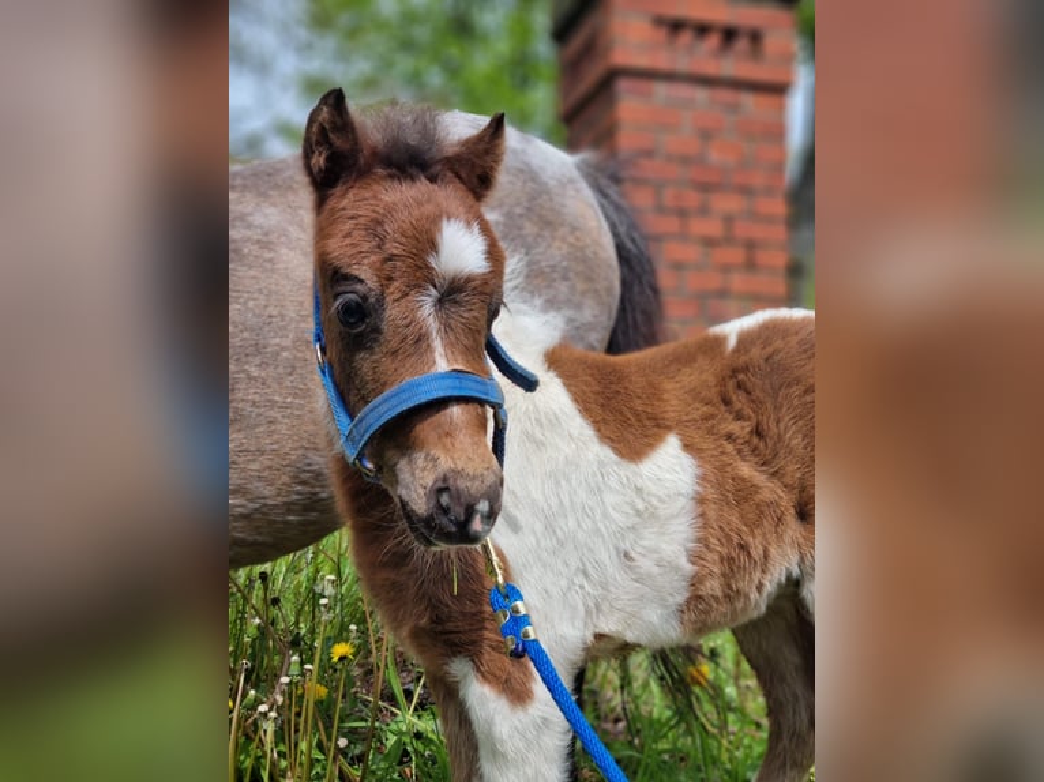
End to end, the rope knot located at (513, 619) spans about 55 mm.
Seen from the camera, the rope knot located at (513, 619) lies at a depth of 1098 mm.
